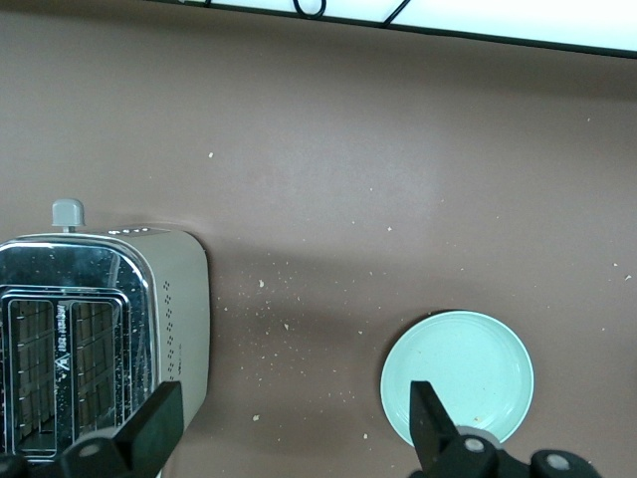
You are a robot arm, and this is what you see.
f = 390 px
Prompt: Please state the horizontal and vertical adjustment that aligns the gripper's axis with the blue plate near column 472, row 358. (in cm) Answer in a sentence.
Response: It's 21.0 cm right and 12.0 cm down in the gripper's frame.

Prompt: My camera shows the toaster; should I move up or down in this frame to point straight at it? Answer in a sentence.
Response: Move up in the image.

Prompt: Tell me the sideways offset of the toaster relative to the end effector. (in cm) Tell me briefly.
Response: Roughly 15.7 cm left for the toaster.

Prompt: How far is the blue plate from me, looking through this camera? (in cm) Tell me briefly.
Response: 51.0 cm or so.

